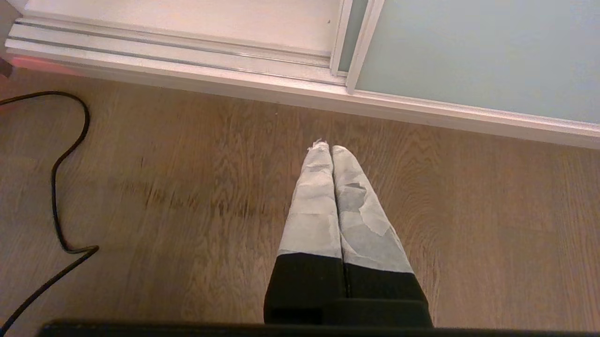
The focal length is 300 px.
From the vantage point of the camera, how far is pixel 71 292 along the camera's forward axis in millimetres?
610

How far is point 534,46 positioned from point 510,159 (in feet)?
1.037

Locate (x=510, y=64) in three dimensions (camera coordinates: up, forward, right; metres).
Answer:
(0.186, 0.525, 0.366)

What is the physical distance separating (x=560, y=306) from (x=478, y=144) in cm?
38.0

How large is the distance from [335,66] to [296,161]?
22.6 centimetres

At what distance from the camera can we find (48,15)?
2.315 feet

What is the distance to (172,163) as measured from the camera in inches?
27.14

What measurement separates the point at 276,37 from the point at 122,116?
0.414 meters

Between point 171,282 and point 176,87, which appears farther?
point 176,87

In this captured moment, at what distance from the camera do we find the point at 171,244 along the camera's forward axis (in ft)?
2.103

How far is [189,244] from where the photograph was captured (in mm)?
642

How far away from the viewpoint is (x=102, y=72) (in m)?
0.724

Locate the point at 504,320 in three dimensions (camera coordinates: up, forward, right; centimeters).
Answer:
(-31.1, 61.8, 41.7)

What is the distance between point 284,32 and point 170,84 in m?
0.301

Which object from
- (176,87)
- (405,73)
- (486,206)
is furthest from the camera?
(176,87)

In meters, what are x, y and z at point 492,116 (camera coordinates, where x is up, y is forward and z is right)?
(0.119, 0.664, 0.421)

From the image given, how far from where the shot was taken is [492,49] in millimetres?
501

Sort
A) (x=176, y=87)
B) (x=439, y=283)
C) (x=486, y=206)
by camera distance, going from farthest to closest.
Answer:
(x=176, y=87)
(x=486, y=206)
(x=439, y=283)

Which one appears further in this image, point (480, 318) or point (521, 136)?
point (521, 136)

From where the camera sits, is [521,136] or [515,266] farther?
[521,136]

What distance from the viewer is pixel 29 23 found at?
2.305 ft

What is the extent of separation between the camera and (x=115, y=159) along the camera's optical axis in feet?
2.258

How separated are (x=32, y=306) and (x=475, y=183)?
978 millimetres
